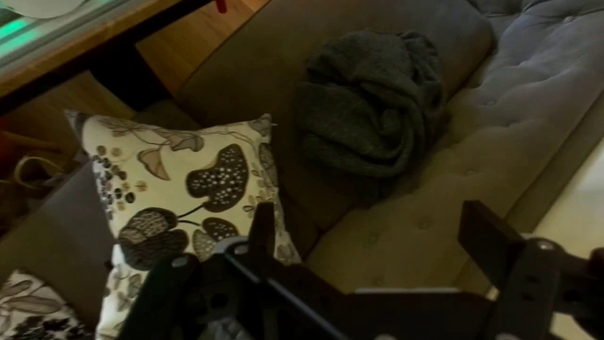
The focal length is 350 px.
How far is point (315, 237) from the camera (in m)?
0.944
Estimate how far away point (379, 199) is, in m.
0.882
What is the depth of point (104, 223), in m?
0.808
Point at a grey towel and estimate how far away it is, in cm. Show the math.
Position in the image: (370, 97)
Edge pixels: (308, 61), (432, 138)
Apparent size = sqrt((432 - 308)**2 + (138 - 61)**2) = 146 px
Real size ~ 36.3 cm
Depth = focal length * real size / apparent size = 350 * 36.3 / 146 = 87.0 cm
